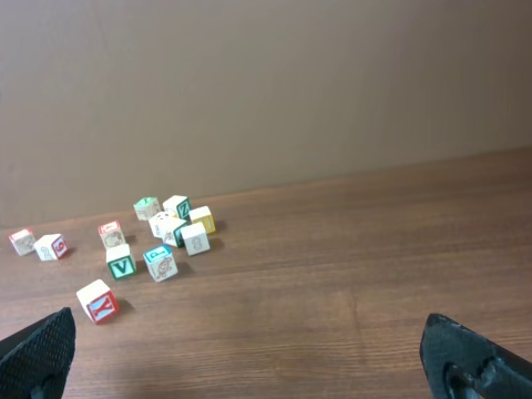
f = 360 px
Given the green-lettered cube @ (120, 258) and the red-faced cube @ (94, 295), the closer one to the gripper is the red-faced cube.
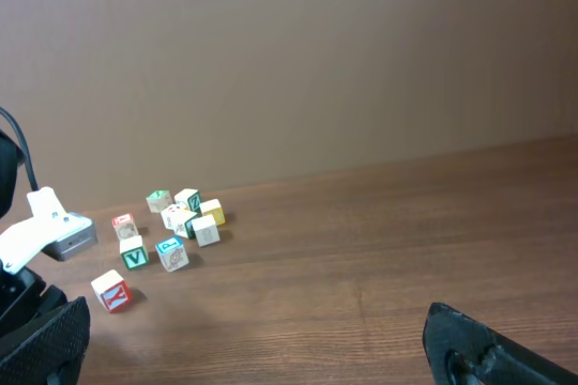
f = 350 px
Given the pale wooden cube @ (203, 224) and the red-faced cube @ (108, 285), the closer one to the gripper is the red-faced cube.
